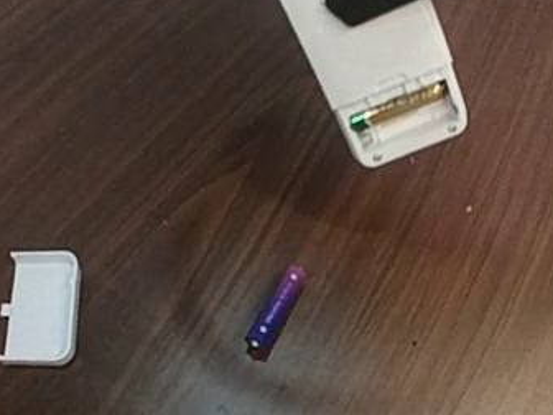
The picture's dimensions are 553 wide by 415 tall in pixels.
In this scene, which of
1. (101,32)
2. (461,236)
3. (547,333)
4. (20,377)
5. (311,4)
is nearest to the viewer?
(311,4)

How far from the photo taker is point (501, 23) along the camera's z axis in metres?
0.382

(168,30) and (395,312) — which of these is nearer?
(395,312)

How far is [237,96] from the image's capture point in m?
0.325

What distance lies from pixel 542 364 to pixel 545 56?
234 millimetres

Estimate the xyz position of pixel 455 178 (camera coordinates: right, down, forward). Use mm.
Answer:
(100, -16, 298)

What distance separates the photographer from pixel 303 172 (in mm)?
297

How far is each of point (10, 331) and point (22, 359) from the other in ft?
0.064

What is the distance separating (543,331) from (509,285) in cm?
3.0

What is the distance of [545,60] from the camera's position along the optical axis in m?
0.363

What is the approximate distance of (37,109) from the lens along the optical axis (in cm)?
31.7

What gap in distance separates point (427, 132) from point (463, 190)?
7.4 cm

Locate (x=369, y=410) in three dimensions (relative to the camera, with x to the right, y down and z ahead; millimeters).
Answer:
(41, 89, 229)

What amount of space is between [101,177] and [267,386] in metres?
0.143

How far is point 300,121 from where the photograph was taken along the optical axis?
1.038 feet

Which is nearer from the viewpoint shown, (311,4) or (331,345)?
(311,4)

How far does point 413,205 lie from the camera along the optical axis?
28.8 cm

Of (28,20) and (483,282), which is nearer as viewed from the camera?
(483,282)

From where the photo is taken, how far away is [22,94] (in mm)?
323

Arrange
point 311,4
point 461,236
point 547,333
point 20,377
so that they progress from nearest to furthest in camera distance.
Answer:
point 311,4 < point 20,377 < point 547,333 < point 461,236

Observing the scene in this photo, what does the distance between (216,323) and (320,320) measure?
0.048m

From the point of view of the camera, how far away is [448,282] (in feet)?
0.866

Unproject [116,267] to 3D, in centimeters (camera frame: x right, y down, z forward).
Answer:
(-7.8, 2.9, 26.2)
